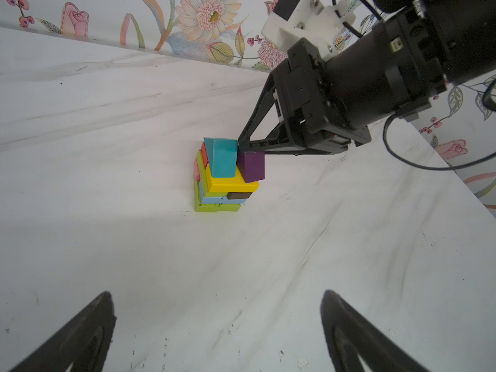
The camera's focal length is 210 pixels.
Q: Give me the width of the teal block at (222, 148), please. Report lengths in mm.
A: 33 mm
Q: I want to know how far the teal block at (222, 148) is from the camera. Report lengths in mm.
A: 238 mm
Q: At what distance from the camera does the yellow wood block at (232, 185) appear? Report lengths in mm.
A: 246 mm
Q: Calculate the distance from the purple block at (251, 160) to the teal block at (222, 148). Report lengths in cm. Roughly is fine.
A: 4 cm
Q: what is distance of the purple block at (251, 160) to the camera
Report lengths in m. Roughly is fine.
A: 0.25 m
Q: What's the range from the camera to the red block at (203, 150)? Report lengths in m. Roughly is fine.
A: 0.27 m
